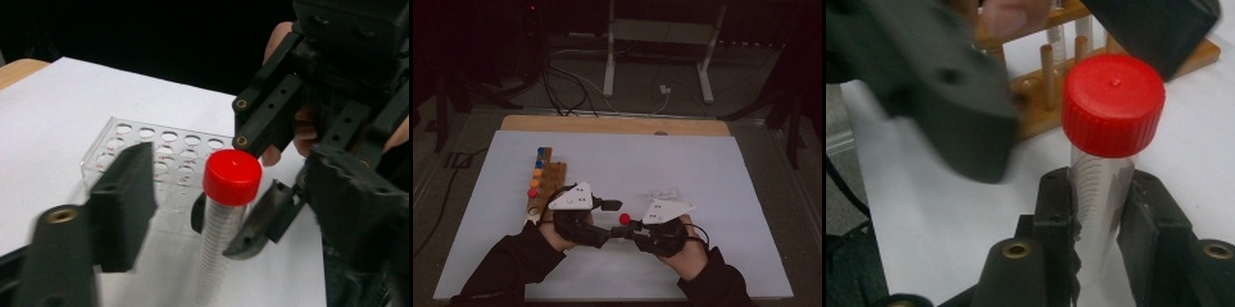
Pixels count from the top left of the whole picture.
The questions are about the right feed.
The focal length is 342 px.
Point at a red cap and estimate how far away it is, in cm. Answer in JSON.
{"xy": [1113, 93], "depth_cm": 5.5}
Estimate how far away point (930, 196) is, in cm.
26.8
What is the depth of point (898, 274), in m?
0.23
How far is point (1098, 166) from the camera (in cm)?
6.8
